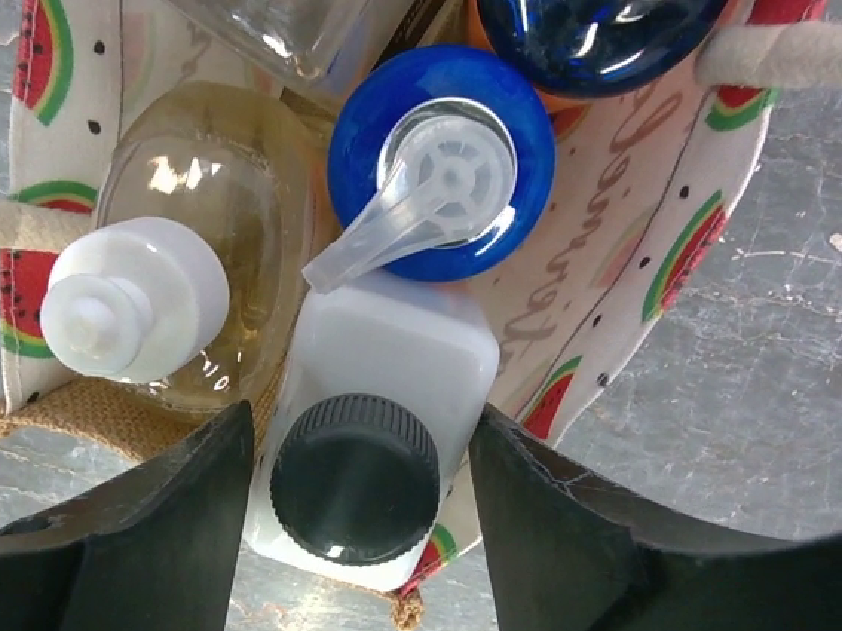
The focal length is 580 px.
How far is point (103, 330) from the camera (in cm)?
10.1
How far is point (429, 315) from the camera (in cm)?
13.0
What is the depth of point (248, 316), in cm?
13.7
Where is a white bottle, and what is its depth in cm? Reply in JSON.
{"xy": [391, 357], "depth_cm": 12.8}
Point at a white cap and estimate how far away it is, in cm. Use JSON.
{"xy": [137, 296], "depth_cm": 10.3}
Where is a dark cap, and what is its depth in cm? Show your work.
Location: (355, 475)
Edges: (354, 395), (354, 564)
Size in pixels = 564 - 395 = 169 px
Physical size ≈ 3.7 cm
Depth = focal length × physical size / size in pixels = 580 × 3.7 / 169 = 12.7 cm
